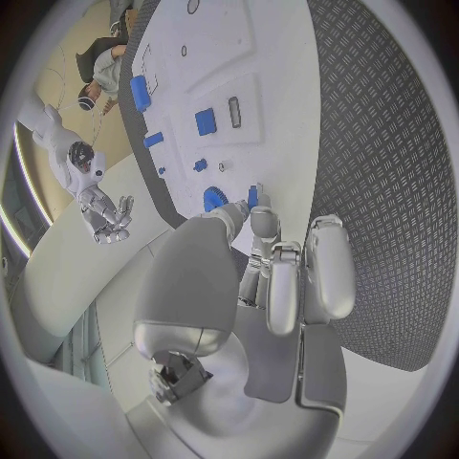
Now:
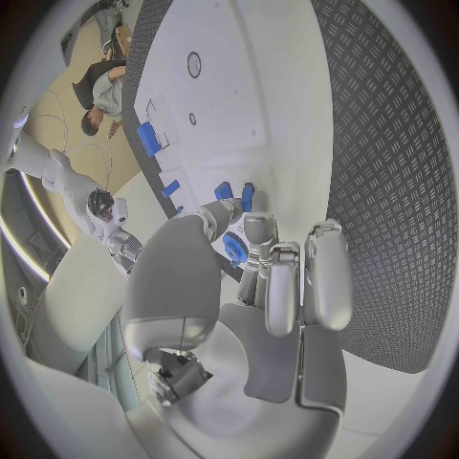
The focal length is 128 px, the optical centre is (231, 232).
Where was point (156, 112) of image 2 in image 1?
[151, 55]
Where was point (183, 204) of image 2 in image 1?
[165, 163]
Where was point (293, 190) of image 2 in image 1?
[280, 99]
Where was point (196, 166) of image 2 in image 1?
[181, 109]
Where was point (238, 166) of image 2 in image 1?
[223, 87]
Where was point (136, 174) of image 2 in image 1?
[126, 156]
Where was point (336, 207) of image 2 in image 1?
[331, 118]
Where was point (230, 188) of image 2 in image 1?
[213, 117]
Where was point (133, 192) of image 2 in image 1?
[121, 174]
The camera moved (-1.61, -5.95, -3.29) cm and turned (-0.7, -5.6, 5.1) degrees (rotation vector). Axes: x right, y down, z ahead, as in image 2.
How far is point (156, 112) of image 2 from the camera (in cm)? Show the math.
Same point in image 1: (151, 55)
Lens distortion: too large to triangulate
Depth ≈ 14.2 cm
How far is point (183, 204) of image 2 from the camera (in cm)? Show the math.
Same point in image 1: (165, 163)
Lens distortion: too large to triangulate
Depth ≈ 30.3 cm
